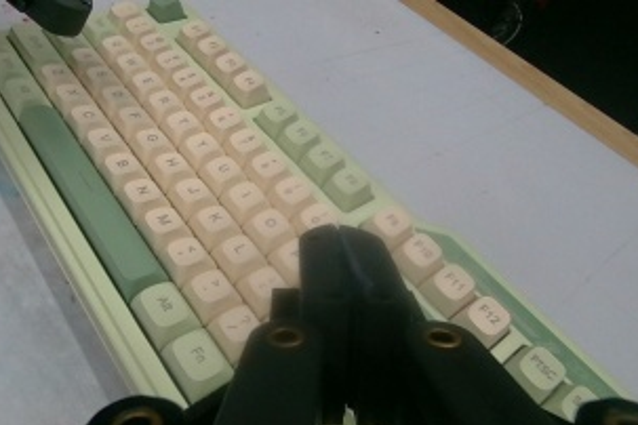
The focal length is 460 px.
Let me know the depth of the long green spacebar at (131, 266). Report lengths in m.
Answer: 0.174 metres
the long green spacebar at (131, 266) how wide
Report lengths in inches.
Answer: 0.6 inches
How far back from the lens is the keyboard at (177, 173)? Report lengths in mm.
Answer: 206 millimetres
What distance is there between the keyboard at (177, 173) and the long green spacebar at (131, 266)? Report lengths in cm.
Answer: 5.2 centimetres
